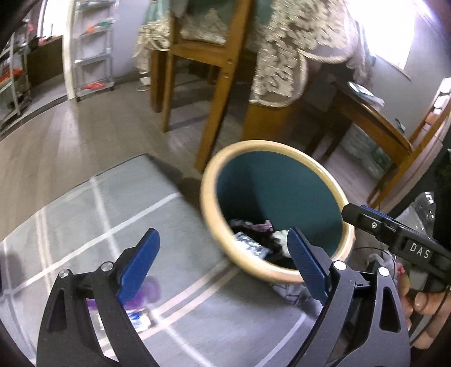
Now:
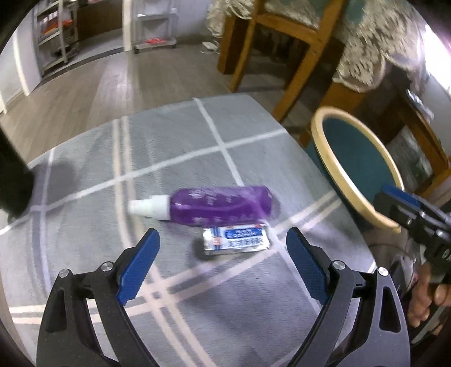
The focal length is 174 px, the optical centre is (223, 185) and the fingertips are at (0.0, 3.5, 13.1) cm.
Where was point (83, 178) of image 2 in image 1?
[26, 270]
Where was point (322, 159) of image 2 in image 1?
[208, 224]
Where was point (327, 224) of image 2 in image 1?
[220, 297]
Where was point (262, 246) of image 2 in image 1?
[142, 327]
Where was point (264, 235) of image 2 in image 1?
[145, 318]
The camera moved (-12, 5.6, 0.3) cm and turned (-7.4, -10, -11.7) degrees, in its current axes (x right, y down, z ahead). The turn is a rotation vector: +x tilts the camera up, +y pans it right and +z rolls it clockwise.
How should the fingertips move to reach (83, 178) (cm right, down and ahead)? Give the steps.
In image 1: (26, 270)
Lens distortion: too large to triangulate
Depth by eye ≈ 15.4 cm
Right of the camera ≈ -16.4 cm
Down from the camera ≈ -0.7 cm
From the fingertips = (right, down, depth) - fingertips = (-16.4, -0.7, 15.4) - (0.0, 3.5, 13.1) = (-16.4, -4.2, 2.3) cm
Between the fingers? no
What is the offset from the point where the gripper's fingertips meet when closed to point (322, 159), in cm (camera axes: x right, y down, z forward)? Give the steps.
In image 1: (208, 224)
Lens distortion: too large to triangulate
Depth by eye ≈ 20.1 cm
Right of the camera ≈ 13.1 cm
Down from the camera ≈ -3.3 cm
From the fingertips = (right, down, depth) - fingertips = (13.1, -3.3, 20.1) - (0.0, 3.5, 13.1) = (13.1, -6.8, 7.0) cm
Between the fingers? no
